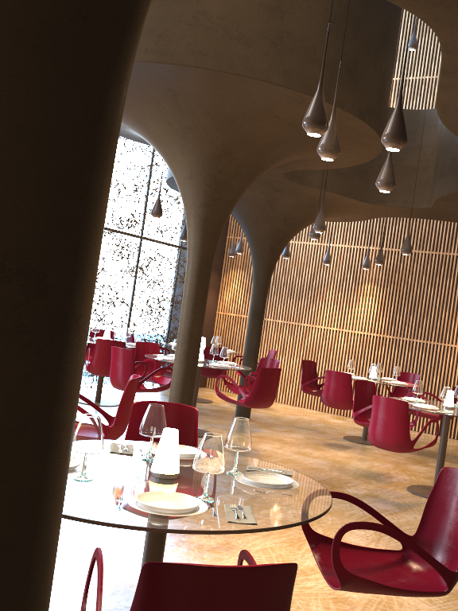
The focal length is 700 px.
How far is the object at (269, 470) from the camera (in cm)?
389.9
